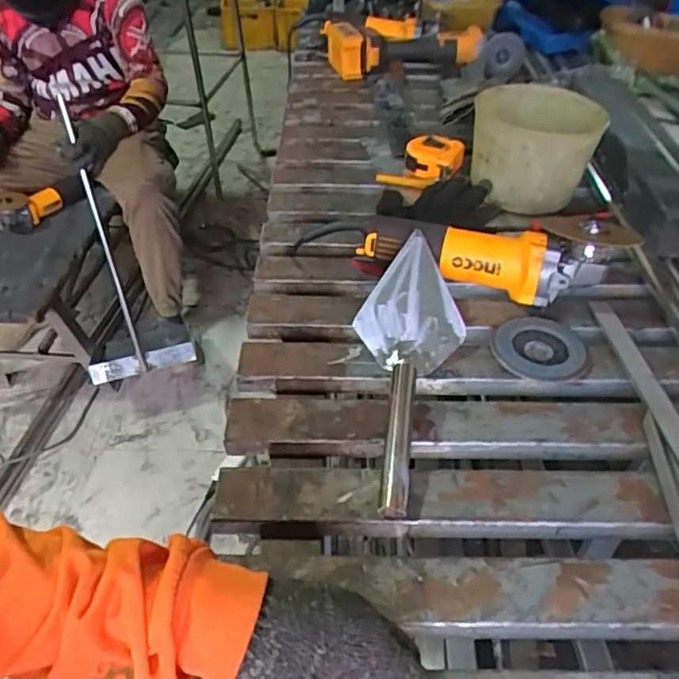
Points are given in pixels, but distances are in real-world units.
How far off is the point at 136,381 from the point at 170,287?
32.6 centimetres

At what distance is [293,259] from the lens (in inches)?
28.12

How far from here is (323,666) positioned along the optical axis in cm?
30.5

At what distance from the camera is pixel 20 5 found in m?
1.423

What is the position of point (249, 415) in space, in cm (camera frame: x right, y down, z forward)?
(-8.2, 6.9, 53.2)

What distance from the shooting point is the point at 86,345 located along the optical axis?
1613 millimetres

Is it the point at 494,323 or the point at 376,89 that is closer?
the point at 494,323

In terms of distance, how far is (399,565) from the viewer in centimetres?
42.5

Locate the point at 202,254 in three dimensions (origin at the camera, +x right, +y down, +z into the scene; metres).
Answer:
(-0.523, -0.326, 2.226)

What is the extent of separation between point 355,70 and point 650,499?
0.960 metres

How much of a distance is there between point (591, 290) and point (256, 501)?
0.465 meters

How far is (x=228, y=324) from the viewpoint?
194.5cm

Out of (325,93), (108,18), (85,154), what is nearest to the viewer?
(325,93)

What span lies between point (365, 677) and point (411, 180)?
25.96 inches

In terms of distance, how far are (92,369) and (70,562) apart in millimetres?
1261

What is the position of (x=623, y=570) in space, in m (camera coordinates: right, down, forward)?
(0.209, 0.170, 0.428)

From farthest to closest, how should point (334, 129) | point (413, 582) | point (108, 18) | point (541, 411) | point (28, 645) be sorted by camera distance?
point (108, 18) > point (334, 129) > point (541, 411) > point (413, 582) > point (28, 645)

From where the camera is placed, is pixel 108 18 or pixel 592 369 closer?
pixel 592 369

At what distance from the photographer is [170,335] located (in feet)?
6.092

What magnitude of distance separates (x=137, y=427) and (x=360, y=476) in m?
1.288

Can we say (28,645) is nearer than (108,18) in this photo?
Yes

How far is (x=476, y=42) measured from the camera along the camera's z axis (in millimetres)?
1119

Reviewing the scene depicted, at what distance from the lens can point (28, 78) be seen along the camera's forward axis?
162.7 cm
